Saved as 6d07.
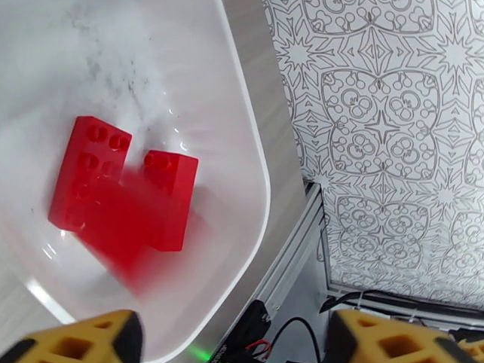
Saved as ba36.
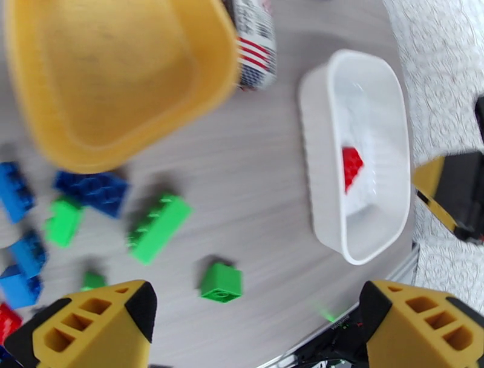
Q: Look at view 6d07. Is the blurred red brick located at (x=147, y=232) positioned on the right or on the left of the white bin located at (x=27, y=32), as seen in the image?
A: right
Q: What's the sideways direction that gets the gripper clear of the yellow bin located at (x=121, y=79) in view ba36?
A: right
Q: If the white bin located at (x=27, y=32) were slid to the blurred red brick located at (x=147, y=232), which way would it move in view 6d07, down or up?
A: down
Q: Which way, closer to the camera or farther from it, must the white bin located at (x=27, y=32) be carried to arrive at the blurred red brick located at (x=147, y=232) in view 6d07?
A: farther
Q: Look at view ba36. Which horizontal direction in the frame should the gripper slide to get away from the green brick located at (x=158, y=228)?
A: right
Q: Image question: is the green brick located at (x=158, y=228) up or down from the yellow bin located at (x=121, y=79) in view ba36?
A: down
